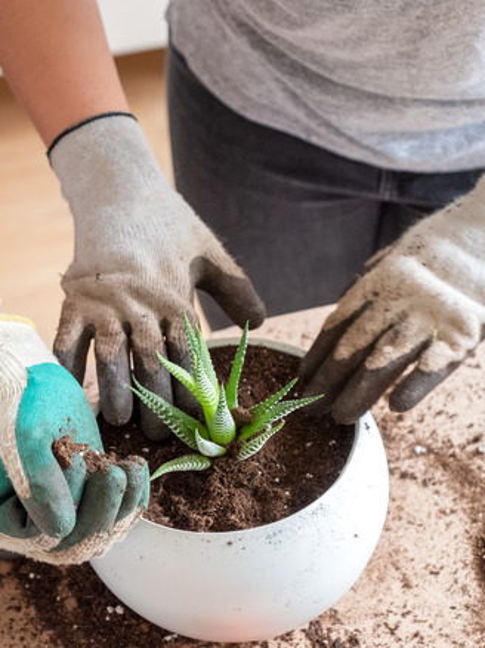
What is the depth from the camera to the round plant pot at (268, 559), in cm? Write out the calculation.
Edge pixels: (98, 578), (384, 445)
Actual span parallel to the image plane ≈ 22.7 cm
Span in pixels = √((384 − 98)² + (578 − 445)²) = 315 px
Focal length ≈ 890 px
Distance from the camera = focal length × actual span / span in pixels = 890 × 22.7 / 315 = 64.1 cm
